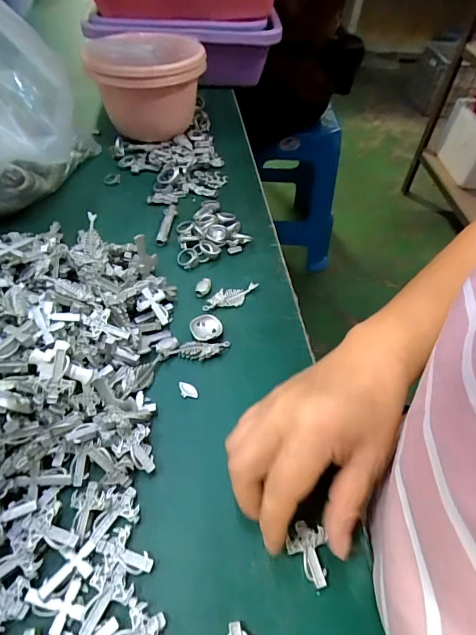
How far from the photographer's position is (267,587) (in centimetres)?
23.2

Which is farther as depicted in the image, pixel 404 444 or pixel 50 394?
pixel 50 394

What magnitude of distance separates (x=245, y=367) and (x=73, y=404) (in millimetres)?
134

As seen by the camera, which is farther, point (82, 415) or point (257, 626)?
point (82, 415)

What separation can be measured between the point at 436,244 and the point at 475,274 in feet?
4.809

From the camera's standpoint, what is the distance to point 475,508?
160 millimetres

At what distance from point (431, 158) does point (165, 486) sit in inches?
65.89

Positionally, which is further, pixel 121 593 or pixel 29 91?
pixel 29 91

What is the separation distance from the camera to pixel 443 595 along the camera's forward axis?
16.6 cm

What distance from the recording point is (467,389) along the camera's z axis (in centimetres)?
17.1

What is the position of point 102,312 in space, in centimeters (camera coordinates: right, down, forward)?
(-10.5, -0.4, 31.0)

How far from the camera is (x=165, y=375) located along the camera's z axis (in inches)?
12.51

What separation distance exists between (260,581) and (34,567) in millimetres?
129

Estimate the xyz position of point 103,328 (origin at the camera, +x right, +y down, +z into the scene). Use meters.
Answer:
(-0.103, 0.009, 0.305)

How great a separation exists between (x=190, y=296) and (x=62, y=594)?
23.6 cm

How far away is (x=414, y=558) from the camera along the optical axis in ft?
0.605

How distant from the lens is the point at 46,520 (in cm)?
23.8

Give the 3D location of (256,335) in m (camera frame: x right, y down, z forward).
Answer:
(0.017, 0.016, 0.352)

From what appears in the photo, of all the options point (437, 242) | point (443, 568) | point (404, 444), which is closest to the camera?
point (443, 568)

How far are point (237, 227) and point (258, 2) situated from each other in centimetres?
39.8

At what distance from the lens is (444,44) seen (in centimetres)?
169.4

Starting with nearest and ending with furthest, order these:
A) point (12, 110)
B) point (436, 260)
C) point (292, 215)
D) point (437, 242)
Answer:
point (436, 260)
point (12, 110)
point (437, 242)
point (292, 215)

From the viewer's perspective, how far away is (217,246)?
409 millimetres
